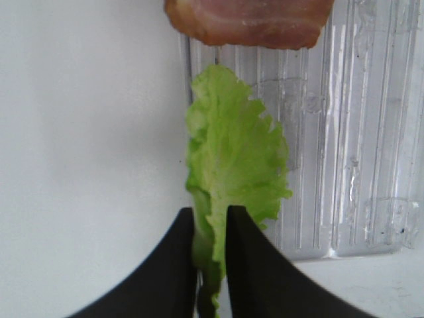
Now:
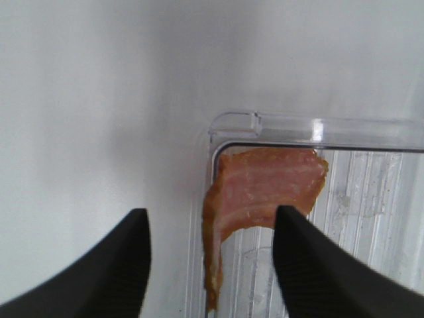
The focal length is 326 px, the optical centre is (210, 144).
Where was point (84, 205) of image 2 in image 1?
[51, 29]
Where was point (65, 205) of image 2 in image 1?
[29, 30]
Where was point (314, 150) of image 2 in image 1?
out of view
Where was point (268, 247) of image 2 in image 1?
[277, 78]
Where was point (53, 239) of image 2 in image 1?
[23, 73]
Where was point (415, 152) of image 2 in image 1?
out of view
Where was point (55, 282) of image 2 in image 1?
on the gripper
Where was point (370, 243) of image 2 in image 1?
[404, 68]
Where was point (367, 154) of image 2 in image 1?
out of view
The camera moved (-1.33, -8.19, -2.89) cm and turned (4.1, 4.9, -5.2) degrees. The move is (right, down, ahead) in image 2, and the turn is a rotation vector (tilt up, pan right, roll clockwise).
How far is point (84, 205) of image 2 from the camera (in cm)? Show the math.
In image 1: (51, 29)
Lens distortion: small
Corrected for the turn = (51, 29) rotated by (-4.1, -4.9, 5.2) degrees = (30, 35)
Disparity in y = 35 - 205 = -170 px
Pixels from centre = 35 - 144 = -109 px
Depth = (focal length * move down - pixels from centre * move ahead) / disparity = (326 * (-8.19) - (-109) * (-2.89)) / (-170) = (-2669.94 - 315.01) / (-170) = -2984.95 / (-170) = 17.6 cm
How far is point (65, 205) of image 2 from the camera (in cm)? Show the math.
In image 1: (29, 30)
Lens distortion: small
Corrected for the turn = (29, 30) rotated by (-4.1, -4.9, 5.2) degrees = (6, 33)
Disparity in y = 33 - 205 = -172 px
Pixels from centre = 33 - 144 = -111 px
Depth = (focal length * move down - pixels from centre * move ahead) / disparity = (326 * (-8.19) - (-111) * (-2.89)) / (-172) = (-2669.94 - 320.79) / (-172) = -2990.73 / (-172) = 17.4 cm
